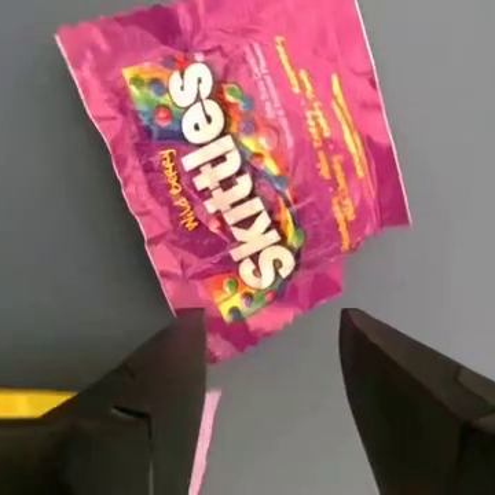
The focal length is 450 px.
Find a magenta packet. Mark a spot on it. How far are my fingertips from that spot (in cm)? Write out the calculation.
Where the fingertips would meet: at (279, 324), depth ≈ 10.9 cm
Magenta packet: at (227, 84), depth ≈ 10.1 cm
Forward = object depth − fingertip depth = 10.1 − 10.9 = -0.8 cm
Right of the fingertips ≈ -1.3 cm
Down from the fingertips ≈ -5.6 cm
Total distance = √(forward² + right² + down²) = √((-0.8)² + (-1.3)² + (-5.6)²) = 5.8 cm
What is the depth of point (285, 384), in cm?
13.5
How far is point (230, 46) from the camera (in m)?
0.100
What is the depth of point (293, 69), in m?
0.105
